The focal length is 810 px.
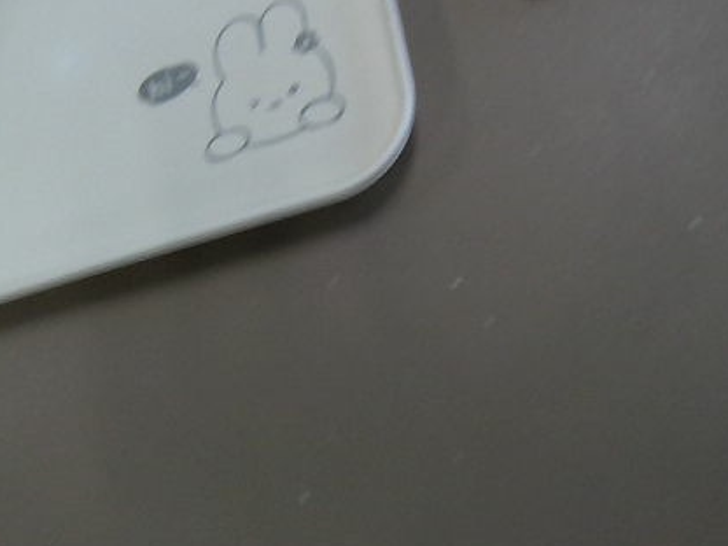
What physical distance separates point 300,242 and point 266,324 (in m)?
0.04

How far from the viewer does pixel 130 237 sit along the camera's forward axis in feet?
1.17

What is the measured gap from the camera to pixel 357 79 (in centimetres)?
34.4

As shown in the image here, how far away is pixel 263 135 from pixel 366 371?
0.377ft

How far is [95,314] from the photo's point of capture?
0.35 meters

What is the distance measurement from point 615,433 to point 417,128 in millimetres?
142

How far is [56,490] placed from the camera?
1.089 ft

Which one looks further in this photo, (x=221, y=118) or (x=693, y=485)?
(x=221, y=118)

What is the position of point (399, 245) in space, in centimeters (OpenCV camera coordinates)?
(1.4, -1.1, 32.0)

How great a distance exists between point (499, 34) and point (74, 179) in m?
0.20

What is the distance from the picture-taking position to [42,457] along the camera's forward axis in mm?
337

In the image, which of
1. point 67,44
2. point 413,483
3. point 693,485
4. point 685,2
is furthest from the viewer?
point 67,44

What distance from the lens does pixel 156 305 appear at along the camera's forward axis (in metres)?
0.34

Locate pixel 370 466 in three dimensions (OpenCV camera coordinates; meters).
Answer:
(0.002, 0.072, 0.300)

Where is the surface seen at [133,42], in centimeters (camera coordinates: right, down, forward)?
(-11.0, -11.0, 38.6)

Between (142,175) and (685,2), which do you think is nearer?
(685,2)

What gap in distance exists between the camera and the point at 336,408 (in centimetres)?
30.9

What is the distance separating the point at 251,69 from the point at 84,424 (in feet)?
0.56

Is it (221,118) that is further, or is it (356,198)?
(221,118)

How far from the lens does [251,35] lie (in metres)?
0.37

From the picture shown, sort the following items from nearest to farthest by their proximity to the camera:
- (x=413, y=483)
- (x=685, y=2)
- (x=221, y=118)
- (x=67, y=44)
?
1. (x=413, y=483)
2. (x=685, y=2)
3. (x=221, y=118)
4. (x=67, y=44)

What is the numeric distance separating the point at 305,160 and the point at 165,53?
0.10m

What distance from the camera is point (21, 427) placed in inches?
13.53
